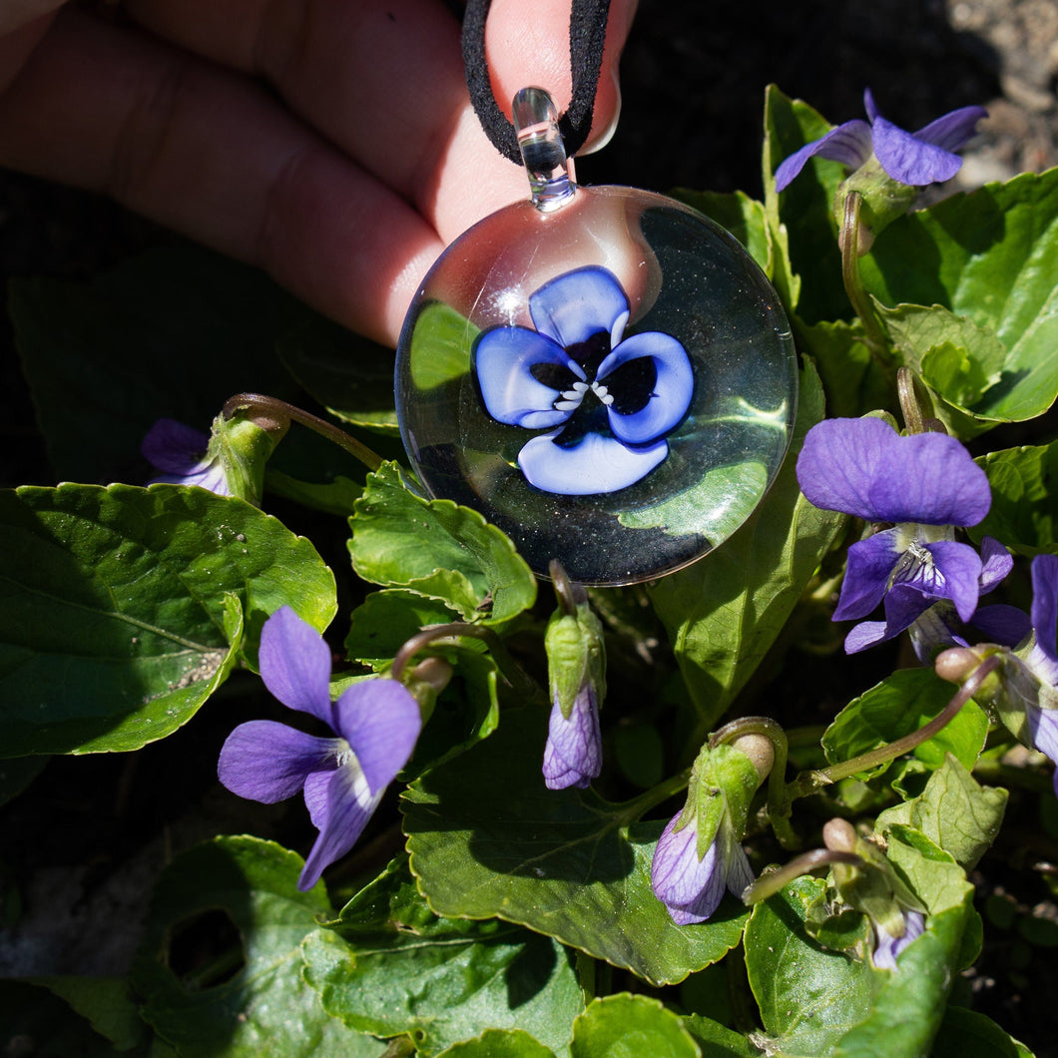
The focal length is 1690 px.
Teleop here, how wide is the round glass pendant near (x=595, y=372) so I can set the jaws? From the image, the width of the round glass pendant near (x=595, y=372) is estimated at 33 millimeters.
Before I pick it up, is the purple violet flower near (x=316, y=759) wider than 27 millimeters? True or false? False
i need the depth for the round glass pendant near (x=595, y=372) The distance between the lens and the round glass pendant near (x=595, y=372) is 142 millimeters.
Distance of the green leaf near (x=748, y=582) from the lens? The camera is separated from the green leaf near (x=748, y=582) by 146 millimeters.
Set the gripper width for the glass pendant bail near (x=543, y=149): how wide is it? The real-world width of the glass pendant bail near (x=543, y=149) is close to 4 millimeters.
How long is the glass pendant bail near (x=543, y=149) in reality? In real life, the glass pendant bail near (x=543, y=149) is about 10 millimeters long.
